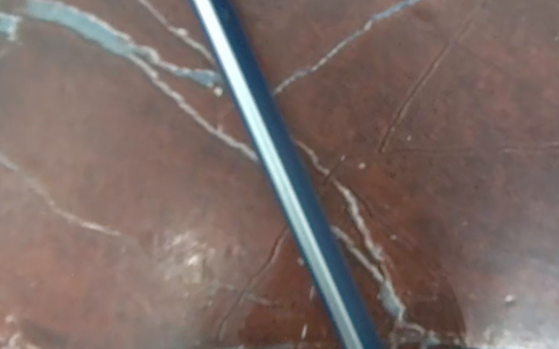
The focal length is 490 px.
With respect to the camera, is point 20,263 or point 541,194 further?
point 20,263

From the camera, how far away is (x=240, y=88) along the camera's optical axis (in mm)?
92

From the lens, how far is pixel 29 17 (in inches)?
3.89

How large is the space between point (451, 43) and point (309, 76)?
0.091 ft

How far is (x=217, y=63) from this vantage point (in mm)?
92

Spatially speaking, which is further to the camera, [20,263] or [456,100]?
[20,263]

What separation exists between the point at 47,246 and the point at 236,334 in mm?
41

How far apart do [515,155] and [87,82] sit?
0.275 ft

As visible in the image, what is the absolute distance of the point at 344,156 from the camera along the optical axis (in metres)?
0.095

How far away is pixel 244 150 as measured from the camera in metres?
0.098

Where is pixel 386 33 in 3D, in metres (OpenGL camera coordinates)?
(0.020, 0.025, -0.088)

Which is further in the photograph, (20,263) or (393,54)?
(20,263)

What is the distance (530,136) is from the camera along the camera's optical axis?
88 mm

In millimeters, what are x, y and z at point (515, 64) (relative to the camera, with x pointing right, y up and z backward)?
(45, 19, -85)

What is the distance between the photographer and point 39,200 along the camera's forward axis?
0.106 m

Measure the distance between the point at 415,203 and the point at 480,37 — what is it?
0.032 metres

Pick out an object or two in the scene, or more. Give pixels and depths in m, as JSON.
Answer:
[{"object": "dark pencil", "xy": [224, 55], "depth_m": 0.091}]

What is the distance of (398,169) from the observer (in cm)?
9.3
